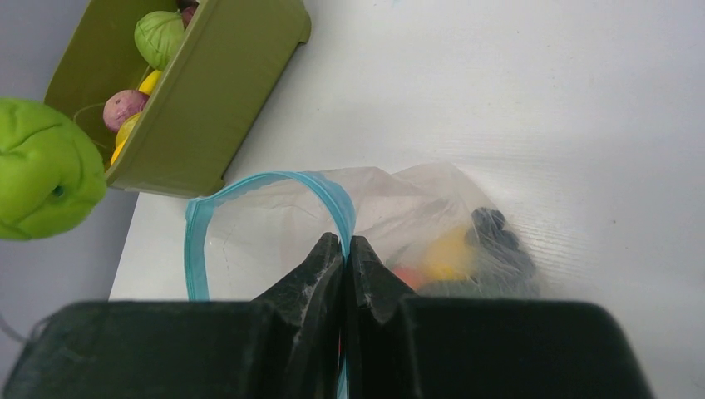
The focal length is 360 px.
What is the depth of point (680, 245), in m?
0.28
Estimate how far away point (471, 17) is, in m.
0.40
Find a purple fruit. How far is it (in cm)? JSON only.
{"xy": [125, 103], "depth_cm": 53.6}
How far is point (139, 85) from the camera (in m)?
0.60
